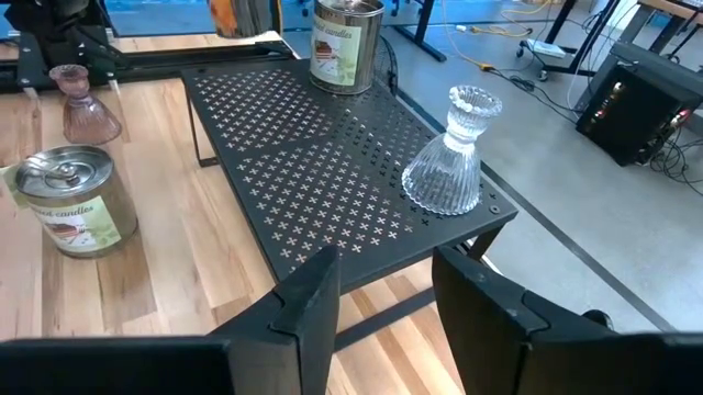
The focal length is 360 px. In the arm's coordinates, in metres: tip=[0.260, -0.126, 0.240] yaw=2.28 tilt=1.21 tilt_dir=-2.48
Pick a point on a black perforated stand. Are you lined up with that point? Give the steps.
Black perforated stand: at (315, 148)
Spot straight below the gripper: below the picture
Error right in the picture ≈ -0.037 m
Error up in the picture ≈ 0.208 m
Picture right, in the arm's axes = (cos(yaw), sin(yaw)) = (cos(2.28), sin(2.28)) = (-0.651, 0.759)
Picture up, in the arm's axes = (-sin(yaw), cos(yaw)) = (-0.759, -0.651)
Move = error right × picture right + error up × picture up = -0.037 × (-0.651, 0.759) + 0.208 × (-0.759, -0.651) = (-0.134, -0.163) m
Goal = tip + move = (0.260, -0.126) + (-0.134, -0.163) = (0.126, -0.289) m
Distance to move = √((-0.134)² + (-0.163)²) = 0.211 m
Lined up (within 0.02 m)? 0.211 ≥ 0.02, so no
